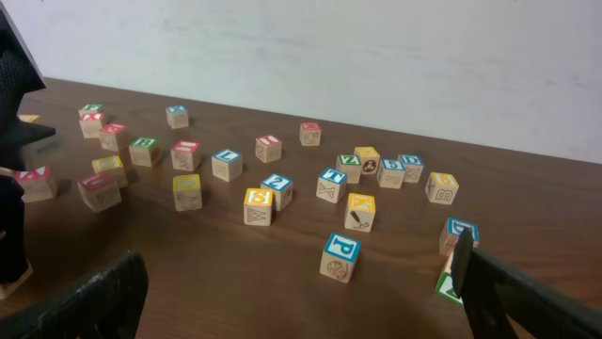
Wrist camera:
**How far across, left or right, is the yellow-topped cube at [186, 183] from the jaws?**
For the yellow-topped cube at [186, 183]: 13.1 cm left.

**How much does the wrist need to advance for the fingertips to be even with the yellow-topped cube at [186, 183]?**
24.2 cm or so.

